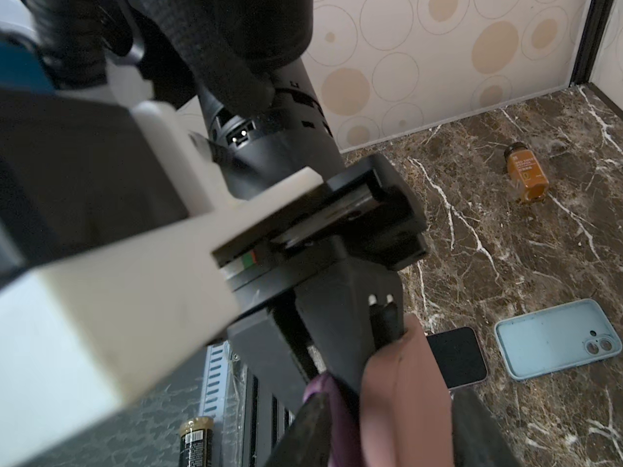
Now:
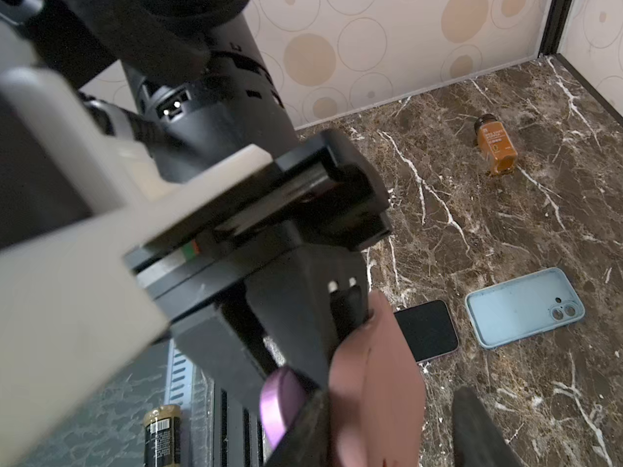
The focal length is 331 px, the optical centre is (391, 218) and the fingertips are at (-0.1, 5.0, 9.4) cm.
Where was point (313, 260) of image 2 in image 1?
[356, 273]
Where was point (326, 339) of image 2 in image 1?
[365, 348]
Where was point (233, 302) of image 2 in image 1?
[283, 308]
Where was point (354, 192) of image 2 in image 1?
[395, 213]
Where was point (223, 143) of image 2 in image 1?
[280, 166]
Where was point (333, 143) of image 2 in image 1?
[378, 166]
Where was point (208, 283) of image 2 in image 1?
[263, 289]
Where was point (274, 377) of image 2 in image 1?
[316, 381]
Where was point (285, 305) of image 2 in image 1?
[329, 314]
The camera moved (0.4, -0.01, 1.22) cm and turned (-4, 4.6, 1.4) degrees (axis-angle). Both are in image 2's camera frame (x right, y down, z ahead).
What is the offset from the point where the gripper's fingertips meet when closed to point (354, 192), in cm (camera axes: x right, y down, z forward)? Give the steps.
Match in image 1: (395, 213)
Lens distortion: small
Without the rotation = (395, 213) rotated by (4, -4.6, -1.4) degrees = (368, 190)
Disparity in x = 368 - 354 = 14 px
Pixels from centre = 368 - 391 = -23 px
Depth = (focal length × move right - pixels from centre × move ahead) / disparity = (331 × 0.4 - (-23) × 1.22) / 14 = (132.4 - (-28.06)) / 14 = 160.46 / 14 = 11.5 cm
Right of the camera = (x - centre x) × depth / focal length = (354 - 391) × 11.5 / 331 = -1.3 cm
Down from the camera = (y - centre y) × depth / focal length = (192 - 218) × 11.5 / 331 = -0.9 cm
From the fingertips = (right, down, depth) - fingertips = (-1.3, -0.9, 11.5) - (-0.1, 5.0, 9.4) = (-1.2, -5.9, 2.1) cm
Would closing now pinch that exact spot? no
